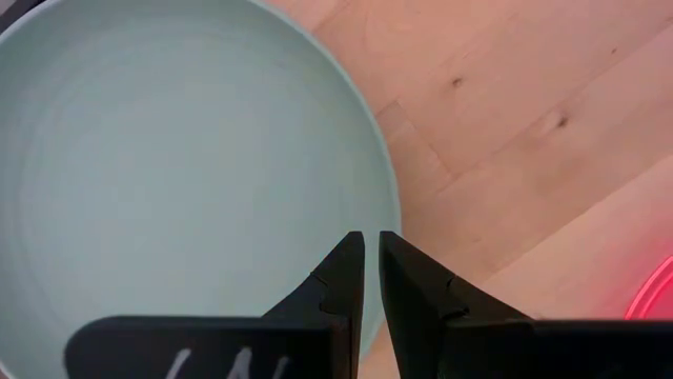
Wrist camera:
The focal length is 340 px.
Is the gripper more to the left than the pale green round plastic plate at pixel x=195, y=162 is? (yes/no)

No.

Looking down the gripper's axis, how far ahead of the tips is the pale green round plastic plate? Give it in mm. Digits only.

63

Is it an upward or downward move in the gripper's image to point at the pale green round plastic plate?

up

